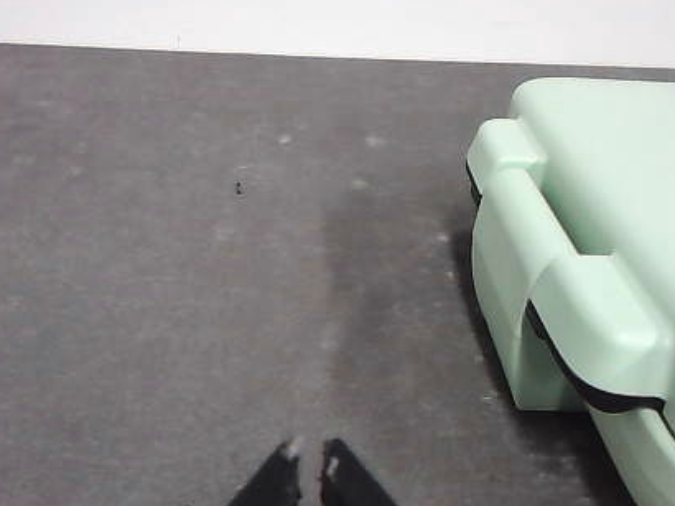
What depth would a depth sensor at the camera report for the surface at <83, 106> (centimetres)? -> about 56.9 cm
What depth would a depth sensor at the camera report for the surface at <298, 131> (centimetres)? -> about 54.8 cm
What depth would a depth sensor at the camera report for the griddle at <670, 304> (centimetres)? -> about 22.6 cm
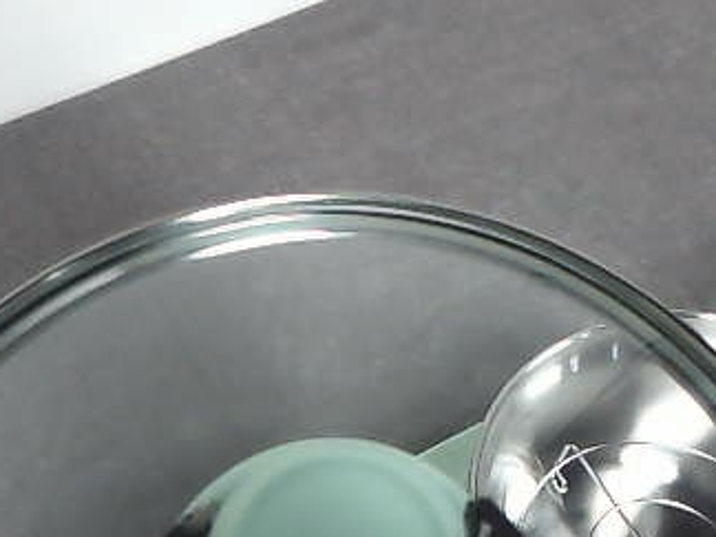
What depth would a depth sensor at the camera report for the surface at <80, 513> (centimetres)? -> about 40.5 cm
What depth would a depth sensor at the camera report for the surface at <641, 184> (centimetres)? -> about 57.5 cm
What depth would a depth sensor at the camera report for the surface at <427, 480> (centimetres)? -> about 11.1 cm
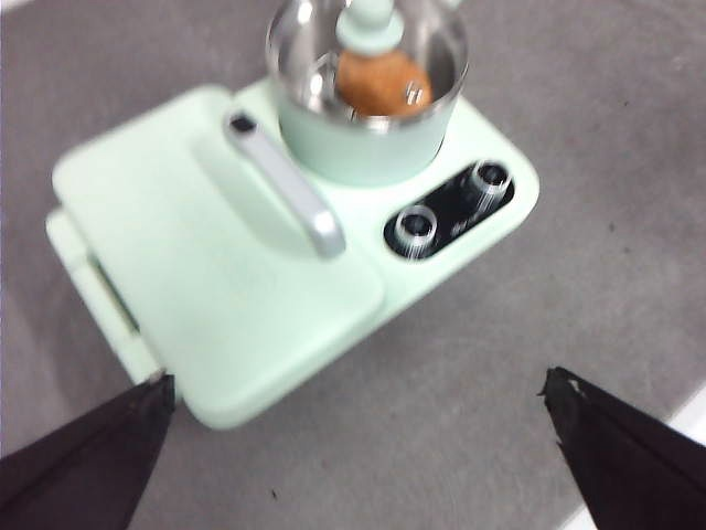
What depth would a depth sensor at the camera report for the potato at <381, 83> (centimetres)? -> about 38.4 cm
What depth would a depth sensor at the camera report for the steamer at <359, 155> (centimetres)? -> about 39.0 cm
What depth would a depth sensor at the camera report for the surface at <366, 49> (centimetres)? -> about 36.3 cm
